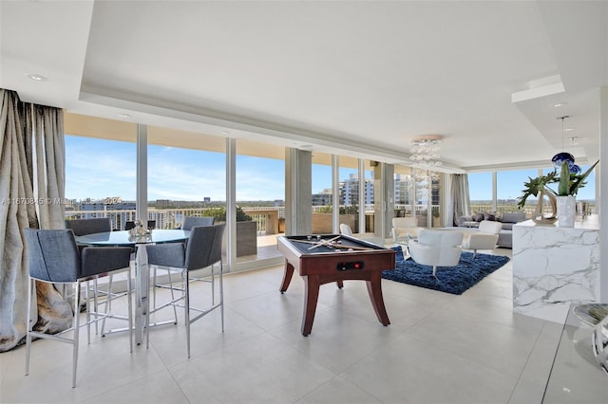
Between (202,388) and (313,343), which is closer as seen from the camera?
(202,388)

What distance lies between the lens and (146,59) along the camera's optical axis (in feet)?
8.03

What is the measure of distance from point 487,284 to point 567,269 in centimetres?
147

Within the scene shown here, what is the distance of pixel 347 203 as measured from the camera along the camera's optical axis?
7.28m

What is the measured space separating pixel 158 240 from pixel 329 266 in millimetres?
1527

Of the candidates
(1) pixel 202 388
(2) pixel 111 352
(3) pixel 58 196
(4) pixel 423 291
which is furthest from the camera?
(4) pixel 423 291

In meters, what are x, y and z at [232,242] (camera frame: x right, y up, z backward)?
(-1.28, -0.72, -4.97)

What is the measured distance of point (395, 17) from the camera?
1891mm

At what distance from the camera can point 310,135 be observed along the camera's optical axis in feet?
16.8

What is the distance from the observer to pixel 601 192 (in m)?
2.68

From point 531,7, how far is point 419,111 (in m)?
2.25

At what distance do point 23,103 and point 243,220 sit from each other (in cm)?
321

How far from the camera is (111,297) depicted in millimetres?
3211

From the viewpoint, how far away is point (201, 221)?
3.37 m

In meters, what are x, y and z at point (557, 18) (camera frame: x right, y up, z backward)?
(1.50, 1.09, -1.65)

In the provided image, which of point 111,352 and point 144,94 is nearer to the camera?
point 111,352

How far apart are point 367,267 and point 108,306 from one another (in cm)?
299

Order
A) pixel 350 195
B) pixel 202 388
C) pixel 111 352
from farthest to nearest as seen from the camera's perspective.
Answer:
pixel 350 195
pixel 111 352
pixel 202 388

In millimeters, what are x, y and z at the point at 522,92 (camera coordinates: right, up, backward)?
(2403, 1209, -3074)

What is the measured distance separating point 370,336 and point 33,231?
285cm

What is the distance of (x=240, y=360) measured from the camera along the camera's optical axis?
222cm

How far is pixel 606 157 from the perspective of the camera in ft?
8.67

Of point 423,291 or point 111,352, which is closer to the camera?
point 111,352
